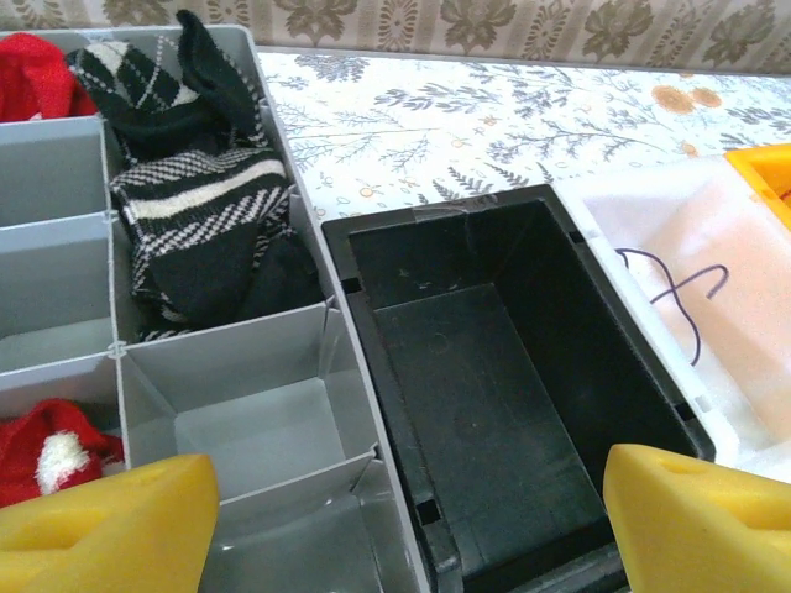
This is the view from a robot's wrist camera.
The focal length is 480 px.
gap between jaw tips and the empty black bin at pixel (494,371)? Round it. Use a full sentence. The gap between the jaw tips and the empty black bin at pixel (494,371) is about 0.18m.
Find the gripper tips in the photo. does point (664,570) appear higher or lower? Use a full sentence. In the photo, point (664,570) appears lower than the gripper tips.
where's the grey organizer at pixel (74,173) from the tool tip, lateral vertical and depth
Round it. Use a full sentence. To bring the fingertips to the grey organizer at pixel (74,173), the gripper must move 0.16m left, 0.02m up and 0.17m forward.
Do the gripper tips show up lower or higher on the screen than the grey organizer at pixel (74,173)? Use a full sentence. In the shot, the gripper tips appear lower than the grey organizer at pixel (74,173).
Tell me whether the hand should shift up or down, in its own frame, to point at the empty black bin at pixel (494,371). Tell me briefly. It's down.
